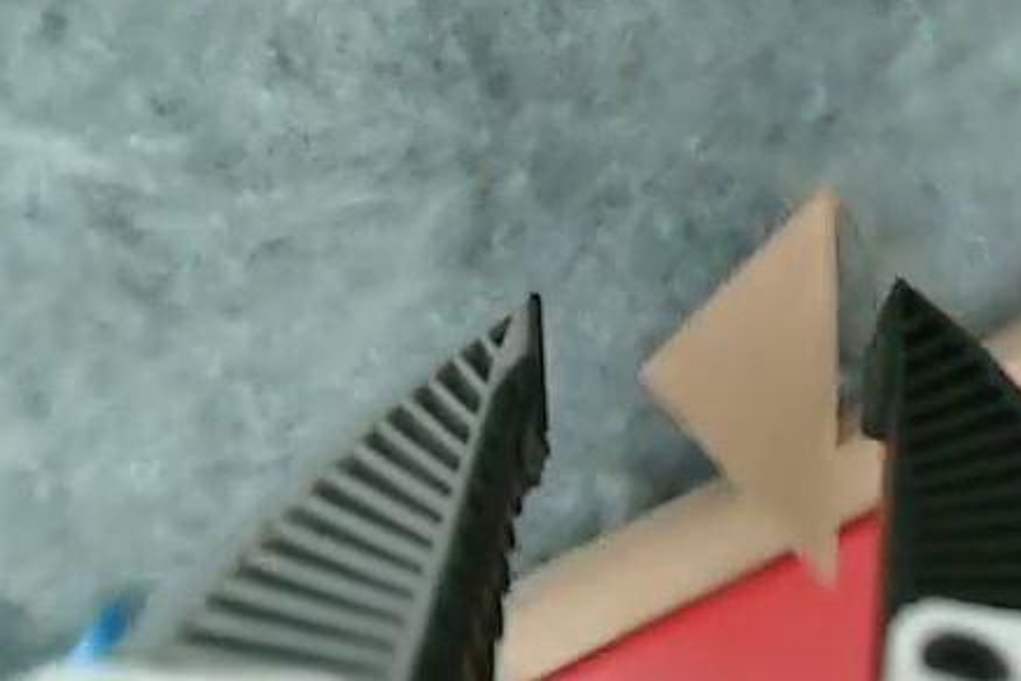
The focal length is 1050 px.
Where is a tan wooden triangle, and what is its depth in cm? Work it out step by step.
Position in the image: (749, 371)
Edges: (649, 386), (835, 384)
Size in the image = √((835 − 649)² + (386 − 384)²) = 186 px
True size ≈ 2.5 cm
Depth = focal length × true size / size in the image = 1050 × 2.5 / 186 = 14.1 cm
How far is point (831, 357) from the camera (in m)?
0.142
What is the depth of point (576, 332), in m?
0.142
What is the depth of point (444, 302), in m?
0.141
